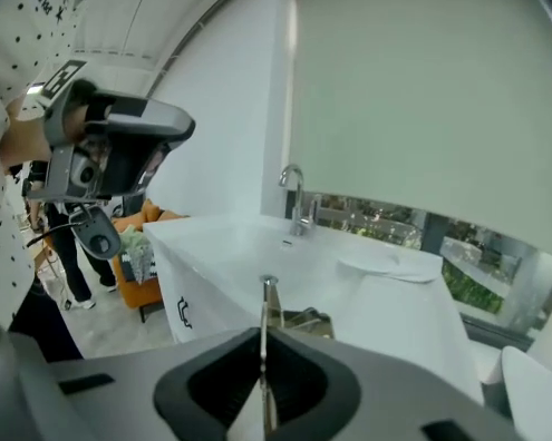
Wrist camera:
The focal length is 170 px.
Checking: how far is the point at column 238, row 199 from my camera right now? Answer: Roughly 95.8 centimetres from the viewpoint.
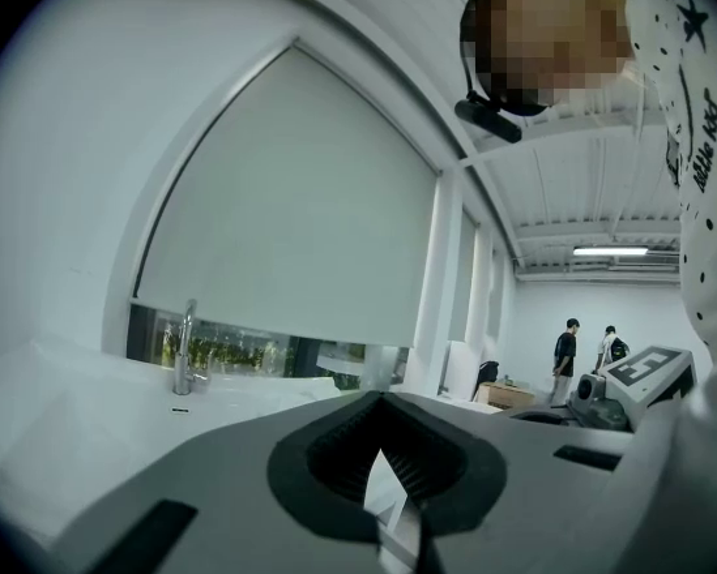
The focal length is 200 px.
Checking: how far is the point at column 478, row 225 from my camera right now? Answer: Roughly 222.7 centimetres from the viewpoint.
